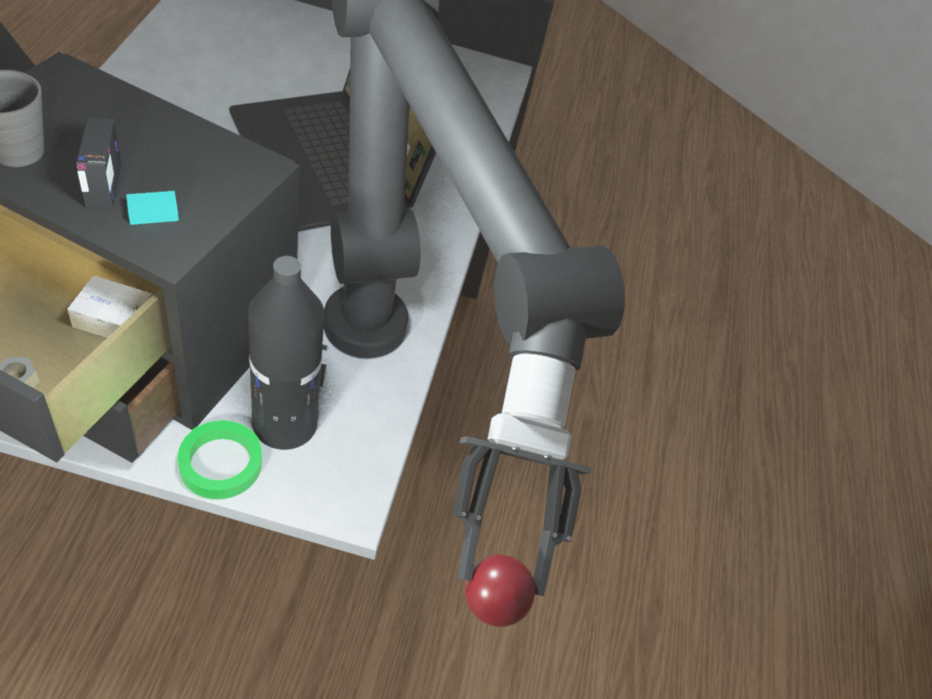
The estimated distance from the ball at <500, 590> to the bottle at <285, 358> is 39.2cm.
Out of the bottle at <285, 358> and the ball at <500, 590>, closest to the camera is the ball.
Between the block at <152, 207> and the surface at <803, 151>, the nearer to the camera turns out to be the block at <152, 207>.
